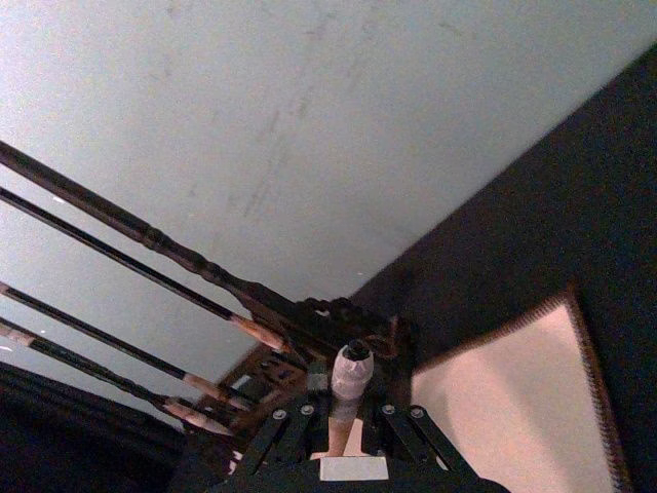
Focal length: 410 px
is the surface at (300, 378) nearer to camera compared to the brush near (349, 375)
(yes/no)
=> No.
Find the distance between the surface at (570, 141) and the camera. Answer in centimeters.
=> Along the camera's viewing axis, the surface at (570, 141) is 27.4 cm out.
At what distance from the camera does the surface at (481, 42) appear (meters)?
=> The surface at (481, 42) lies at roughly 0.278 m from the camera.
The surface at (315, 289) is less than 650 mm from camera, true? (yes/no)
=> Yes.
